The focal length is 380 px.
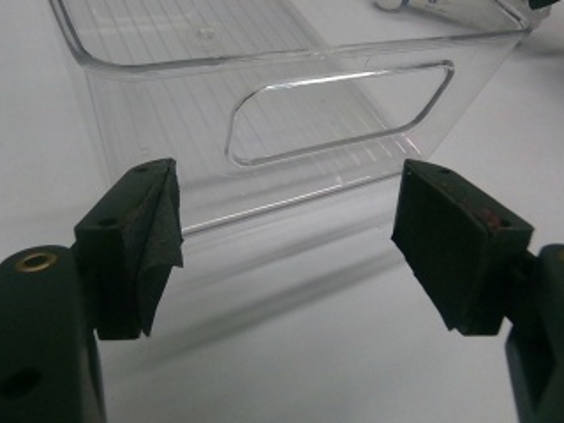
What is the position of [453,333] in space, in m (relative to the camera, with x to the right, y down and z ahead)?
(0.070, 0.050, 0.158)

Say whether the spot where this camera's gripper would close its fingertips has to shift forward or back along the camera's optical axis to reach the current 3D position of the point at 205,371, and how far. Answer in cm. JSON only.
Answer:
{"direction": "forward", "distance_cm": 1.9}

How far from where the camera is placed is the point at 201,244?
153 mm

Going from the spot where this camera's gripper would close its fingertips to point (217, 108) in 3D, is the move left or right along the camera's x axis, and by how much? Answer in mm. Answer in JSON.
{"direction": "left", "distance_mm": 21}

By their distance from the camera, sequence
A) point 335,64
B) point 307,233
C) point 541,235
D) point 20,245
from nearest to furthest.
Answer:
point 335,64
point 20,245
point 307,233
point 541,235

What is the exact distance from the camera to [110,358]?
12.2cm

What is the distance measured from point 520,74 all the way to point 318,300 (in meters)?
0.262

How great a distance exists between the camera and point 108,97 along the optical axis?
9.3 centimetres

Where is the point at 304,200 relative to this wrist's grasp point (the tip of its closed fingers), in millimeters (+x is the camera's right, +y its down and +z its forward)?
(9, -1, 69)

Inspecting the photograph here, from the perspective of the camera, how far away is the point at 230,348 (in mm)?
133

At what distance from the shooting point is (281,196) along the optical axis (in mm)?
174

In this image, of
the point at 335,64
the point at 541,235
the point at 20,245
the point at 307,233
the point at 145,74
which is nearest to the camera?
the point at 145,74

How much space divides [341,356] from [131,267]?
0.309 feet

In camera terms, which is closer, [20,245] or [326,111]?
[20,245]

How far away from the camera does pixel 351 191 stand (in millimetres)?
187

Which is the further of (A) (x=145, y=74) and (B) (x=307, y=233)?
(B) (x=307, y=233)

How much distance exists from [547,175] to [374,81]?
4.57 inches

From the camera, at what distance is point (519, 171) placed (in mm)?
225

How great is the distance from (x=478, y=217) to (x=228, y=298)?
3.64 inches

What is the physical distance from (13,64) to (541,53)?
1.265 ft

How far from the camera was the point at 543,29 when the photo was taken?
14.21 inches

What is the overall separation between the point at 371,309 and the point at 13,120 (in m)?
0.174

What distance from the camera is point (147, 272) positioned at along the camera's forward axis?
8.1 centimetres

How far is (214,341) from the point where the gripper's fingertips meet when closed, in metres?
0.061

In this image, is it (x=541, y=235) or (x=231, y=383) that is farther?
(x=541, y=235)

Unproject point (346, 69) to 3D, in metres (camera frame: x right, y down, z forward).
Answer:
(0.020, -0.044, 0.118)

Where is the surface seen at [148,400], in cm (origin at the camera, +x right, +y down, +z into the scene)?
(-4.2, 5.9, 11.8)
